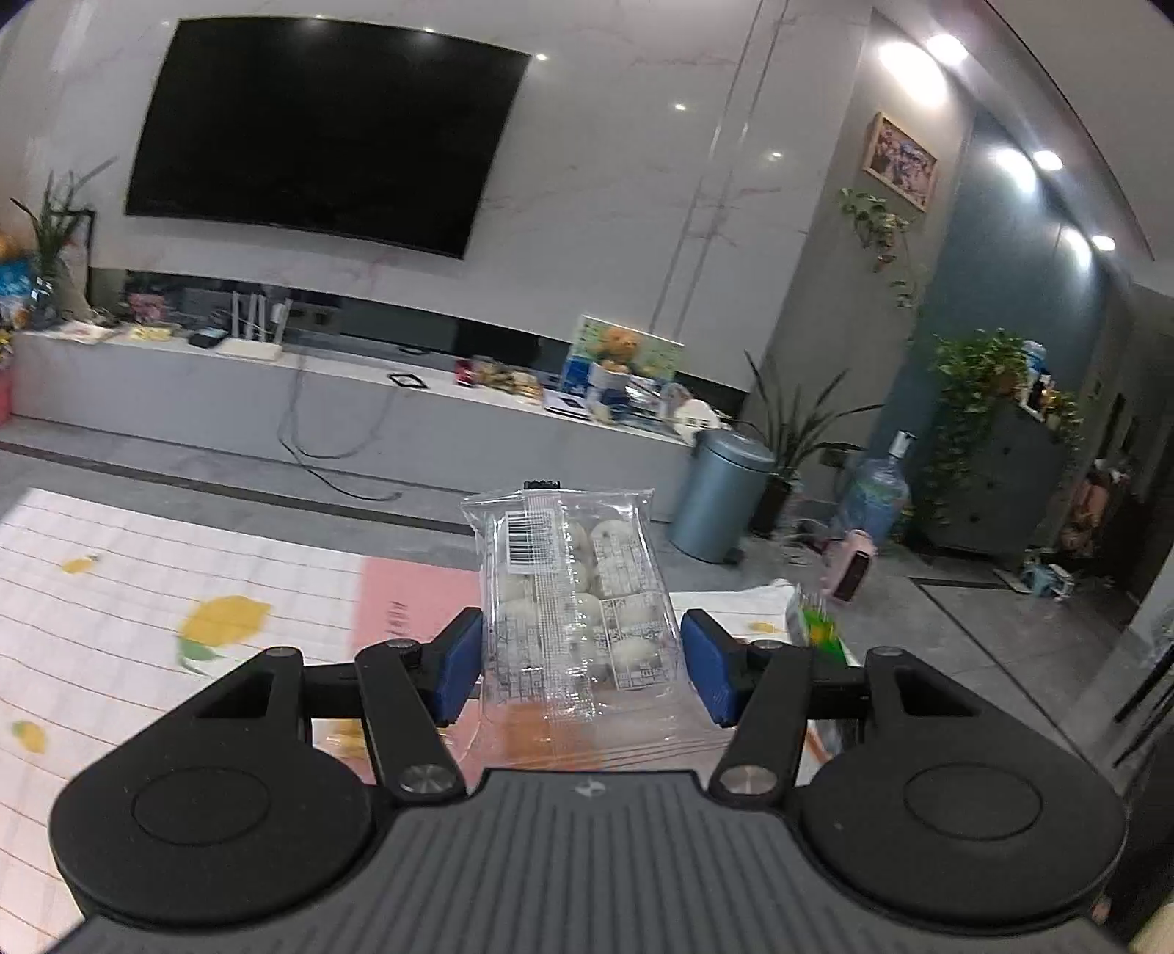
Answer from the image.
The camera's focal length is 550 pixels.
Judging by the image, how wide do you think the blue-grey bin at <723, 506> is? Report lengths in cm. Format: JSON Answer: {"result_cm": 25.3}
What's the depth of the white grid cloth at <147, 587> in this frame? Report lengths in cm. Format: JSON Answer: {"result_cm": 42.0}
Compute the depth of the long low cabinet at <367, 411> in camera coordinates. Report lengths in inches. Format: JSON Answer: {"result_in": 57.3}
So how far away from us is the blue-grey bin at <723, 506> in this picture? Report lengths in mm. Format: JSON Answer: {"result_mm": 1671}
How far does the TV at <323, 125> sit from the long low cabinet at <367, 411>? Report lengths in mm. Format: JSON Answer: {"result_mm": 875}
